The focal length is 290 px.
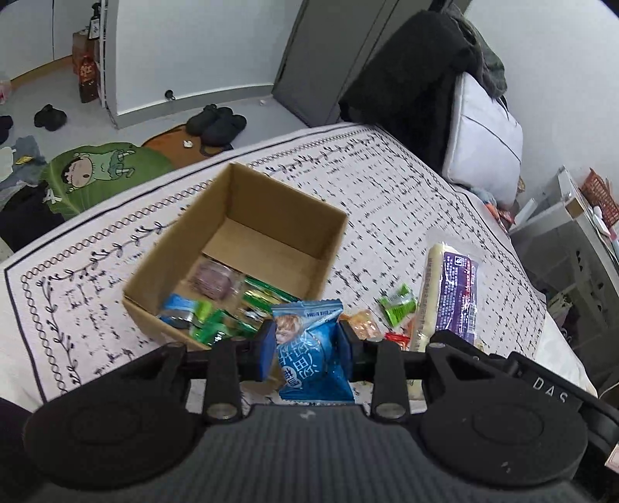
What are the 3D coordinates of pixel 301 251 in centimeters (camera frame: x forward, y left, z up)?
(38.4, 0.7, 0.9)

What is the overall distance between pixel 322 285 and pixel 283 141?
1.160ft

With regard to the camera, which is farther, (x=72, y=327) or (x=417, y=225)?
(x=417, y=225)

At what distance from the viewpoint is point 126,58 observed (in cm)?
77.9

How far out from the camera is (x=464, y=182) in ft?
1.955

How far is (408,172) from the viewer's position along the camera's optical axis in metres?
0.581

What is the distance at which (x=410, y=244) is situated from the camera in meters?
0.462

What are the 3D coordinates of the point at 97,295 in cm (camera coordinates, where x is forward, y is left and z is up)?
(27.6, 25.0, -4.5)

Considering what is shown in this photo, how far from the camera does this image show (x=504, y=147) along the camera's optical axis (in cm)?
60.6

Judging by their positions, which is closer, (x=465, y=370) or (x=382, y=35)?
(x=465, y=370)

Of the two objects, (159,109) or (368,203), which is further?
(159,109)

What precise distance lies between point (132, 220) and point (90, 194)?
0.741 m

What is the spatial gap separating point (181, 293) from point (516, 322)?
577 millimetres

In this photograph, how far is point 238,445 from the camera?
4.9cm

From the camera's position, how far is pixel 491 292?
0.465m

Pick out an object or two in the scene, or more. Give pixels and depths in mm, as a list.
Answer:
- white patterned cover (387, 186): 533 mm
- green cartoon rug (101, 170): 868 mm
- blue snack packet (310, 348): 135 mm
- open cardboard box (248, 217): 372 mm
- pillow (484, 143): 571 mm

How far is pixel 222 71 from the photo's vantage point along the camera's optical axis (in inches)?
46.29

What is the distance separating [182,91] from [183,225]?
1.235 metres
